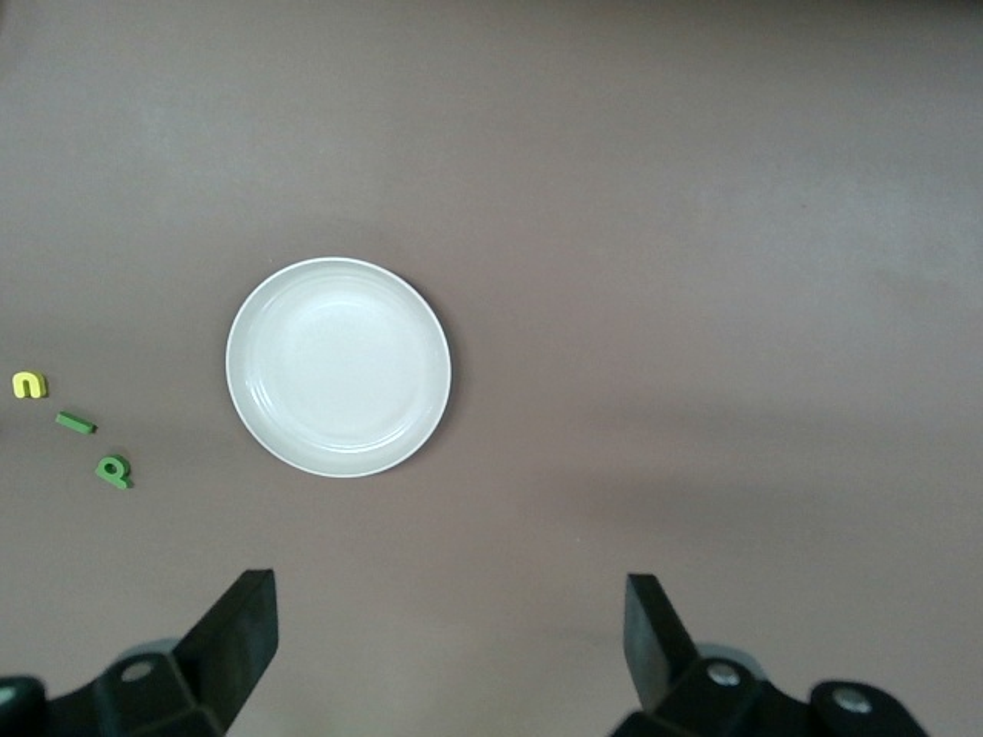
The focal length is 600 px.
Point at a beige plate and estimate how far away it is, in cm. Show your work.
Position in the image: (340, 367)
Edges: (226, 367), (452, 367)
Apparent span = 452 - 226 = 226 px
Actual span ≈ 20.0 cm
Distance from the camera = focal length * actual span / apparent span = 600 * 20.0 / 226 = 53.1 cm
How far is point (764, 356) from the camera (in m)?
0.553
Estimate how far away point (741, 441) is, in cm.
56.8
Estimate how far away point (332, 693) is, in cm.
61.5
